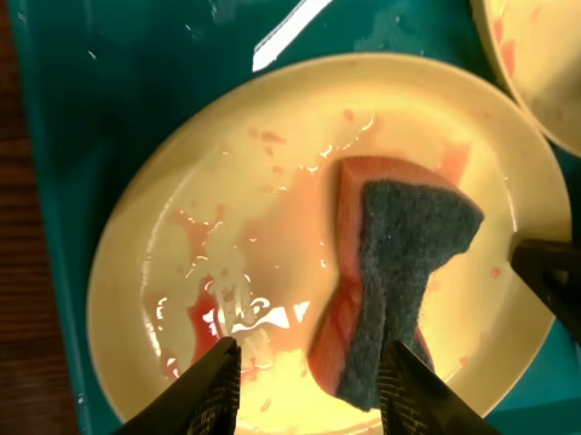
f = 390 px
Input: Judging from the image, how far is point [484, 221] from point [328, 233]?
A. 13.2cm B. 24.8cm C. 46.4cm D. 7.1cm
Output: D.
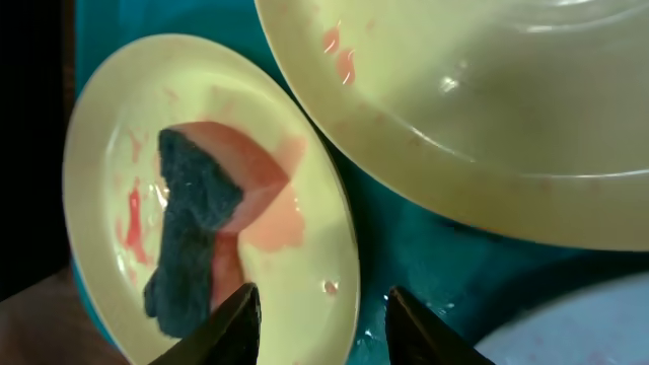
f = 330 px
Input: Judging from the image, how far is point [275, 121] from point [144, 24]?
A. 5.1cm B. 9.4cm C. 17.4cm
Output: B.
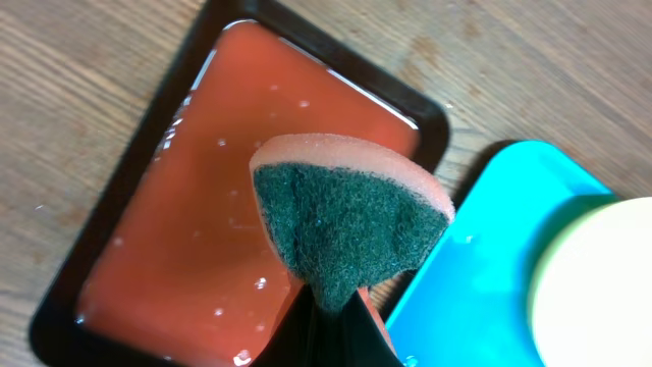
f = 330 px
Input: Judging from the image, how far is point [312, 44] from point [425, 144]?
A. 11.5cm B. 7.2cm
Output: A.
